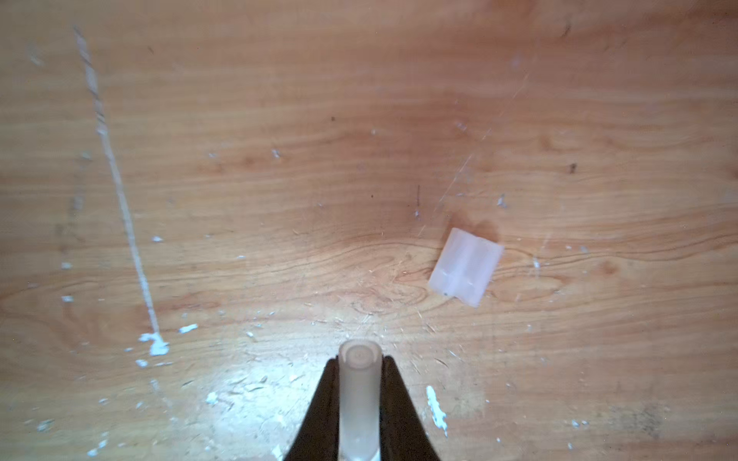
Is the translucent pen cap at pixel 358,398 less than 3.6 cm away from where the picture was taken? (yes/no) no
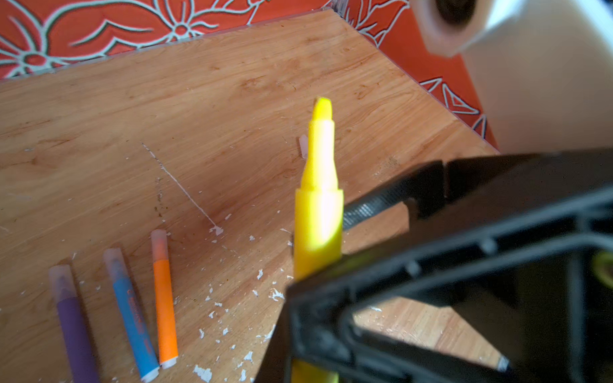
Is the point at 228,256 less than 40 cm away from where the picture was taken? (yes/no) yes
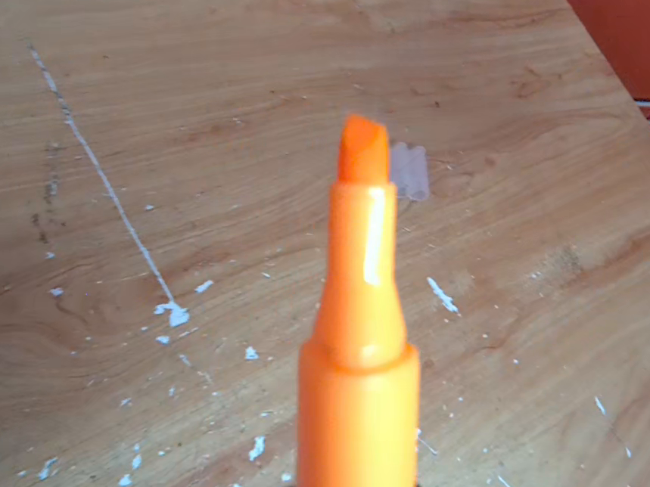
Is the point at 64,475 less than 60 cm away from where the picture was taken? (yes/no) yes
